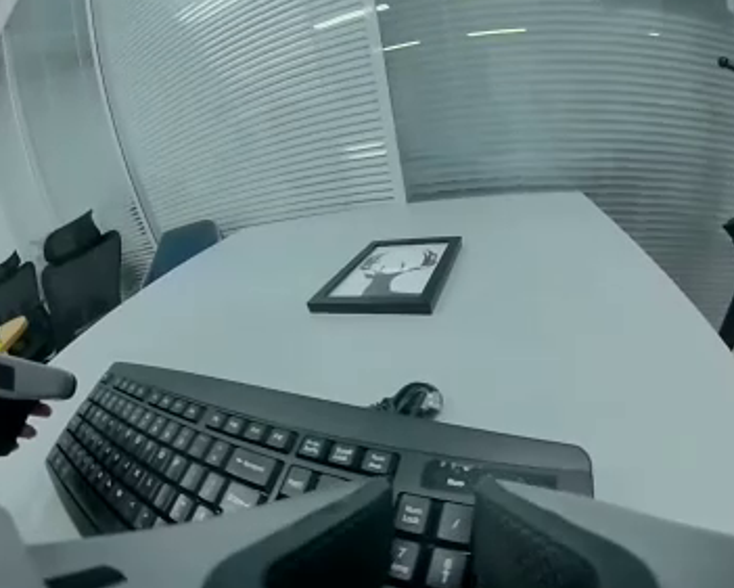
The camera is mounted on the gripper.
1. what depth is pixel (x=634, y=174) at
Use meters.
0.564 m
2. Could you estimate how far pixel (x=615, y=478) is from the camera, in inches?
4.6 in
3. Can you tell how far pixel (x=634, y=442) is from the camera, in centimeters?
12.9 cm
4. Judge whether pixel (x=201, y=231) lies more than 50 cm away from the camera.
Yes
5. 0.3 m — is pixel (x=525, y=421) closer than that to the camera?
Yes
